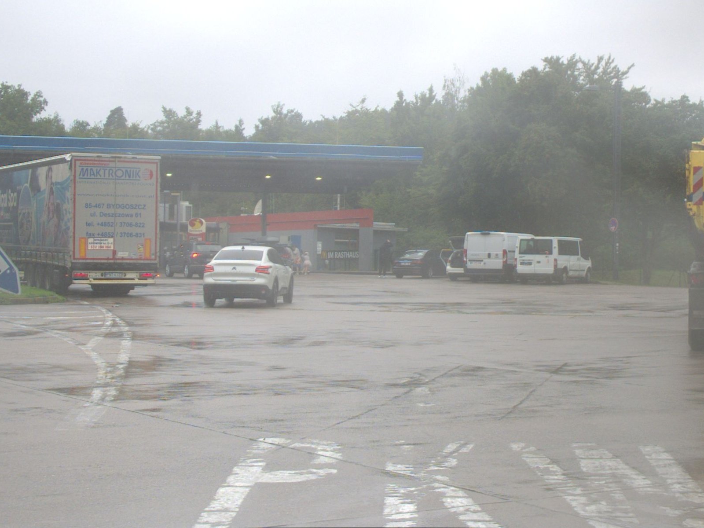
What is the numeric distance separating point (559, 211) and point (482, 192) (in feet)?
12.9

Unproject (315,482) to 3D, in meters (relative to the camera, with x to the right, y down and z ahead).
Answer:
(-0.23, 1.36, 9.46)

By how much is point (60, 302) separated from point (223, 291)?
16.0 feet

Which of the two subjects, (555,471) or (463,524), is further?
(555,471)

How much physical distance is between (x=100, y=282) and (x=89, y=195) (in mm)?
2435

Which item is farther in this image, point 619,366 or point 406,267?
point 406,267

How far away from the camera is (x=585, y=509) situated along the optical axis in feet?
28.5

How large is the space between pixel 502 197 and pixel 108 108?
3722cm

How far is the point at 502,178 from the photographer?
74651mm

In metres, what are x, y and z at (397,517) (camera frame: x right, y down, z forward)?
(0.25, 1.38, 8.25)

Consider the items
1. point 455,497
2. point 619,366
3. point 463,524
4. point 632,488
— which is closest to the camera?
point 463,524

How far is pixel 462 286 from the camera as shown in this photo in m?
67.7

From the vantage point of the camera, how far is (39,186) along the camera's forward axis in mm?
47368

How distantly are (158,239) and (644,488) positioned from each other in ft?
112

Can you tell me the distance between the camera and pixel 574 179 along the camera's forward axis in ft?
229

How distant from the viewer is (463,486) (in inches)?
368

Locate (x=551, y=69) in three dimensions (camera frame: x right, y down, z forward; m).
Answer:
(9.99, -9.65, 75.34)

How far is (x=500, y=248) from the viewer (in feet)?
211

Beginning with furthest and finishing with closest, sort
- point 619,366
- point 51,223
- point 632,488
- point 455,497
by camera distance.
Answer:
point 51,223 > point 619,366 > point 632,488 > point 455,497

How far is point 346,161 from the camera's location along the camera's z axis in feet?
258

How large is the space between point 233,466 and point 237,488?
2.18 feet

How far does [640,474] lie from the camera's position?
32.6 ft

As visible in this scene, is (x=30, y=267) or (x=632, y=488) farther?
(x=30, y=267)
